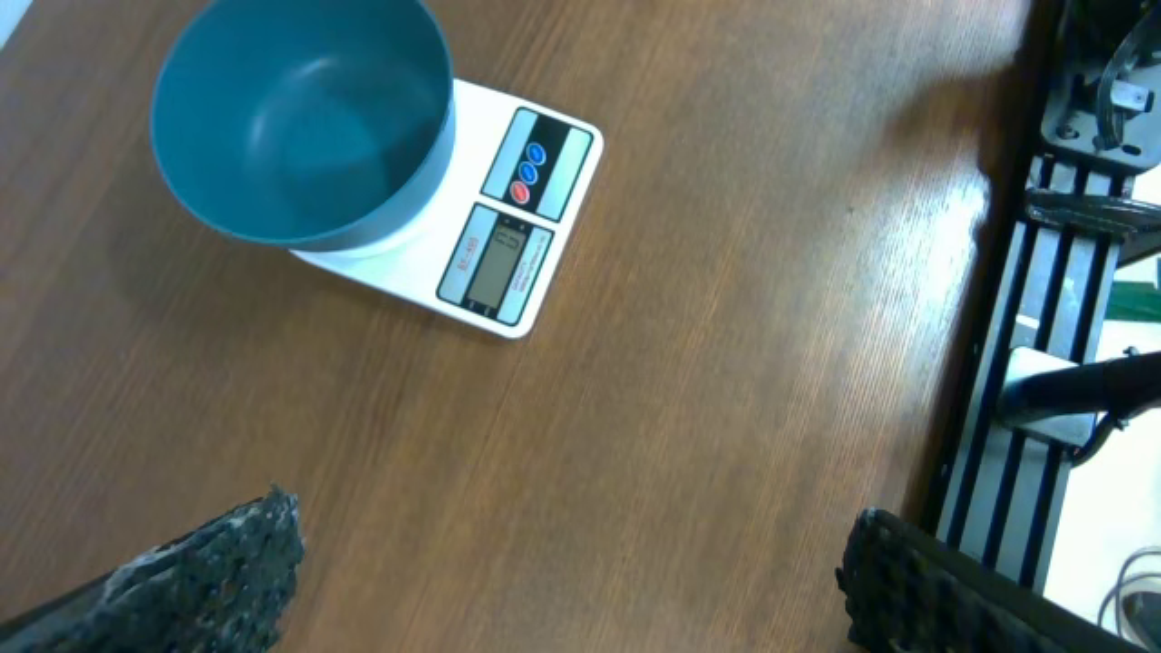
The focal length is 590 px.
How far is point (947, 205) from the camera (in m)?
0.38
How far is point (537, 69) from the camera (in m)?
0.42
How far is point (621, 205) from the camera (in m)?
0.40
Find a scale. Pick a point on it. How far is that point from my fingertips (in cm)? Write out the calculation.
Where the fingertips would meet: at (575, 536), depth ≈ 9.5 cm
Scale: at (468, 262), depth ≈ 37.4 cm
Forward = object depth - fingertip depth = 37.4 - 9.5 = 27.9 cm
Right of the fingertips ≈ -7.1 cm
Down from the fingertips ≈ -7.5 cm
Total distance = sqrt(forward^2 + right^2 + down^2) = sqrt(27.9^2 + (-7.1)^2 + (-7.5)^2) = 29.8 cm
